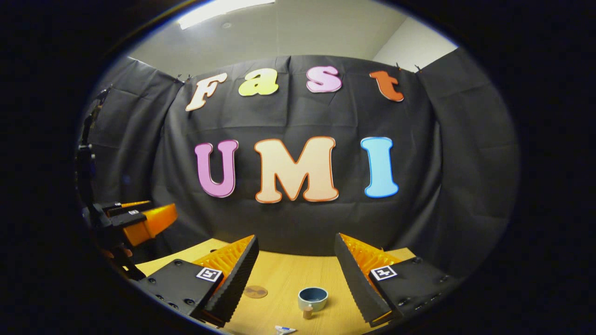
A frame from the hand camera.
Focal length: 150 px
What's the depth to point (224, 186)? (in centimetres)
approx. 63.8cm
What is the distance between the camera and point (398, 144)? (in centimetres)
approx. 59.0cm
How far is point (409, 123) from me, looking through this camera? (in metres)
approx. 0.591m
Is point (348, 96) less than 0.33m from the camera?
no
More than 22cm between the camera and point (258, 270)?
yes
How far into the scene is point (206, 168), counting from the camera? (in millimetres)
approx. 615mm
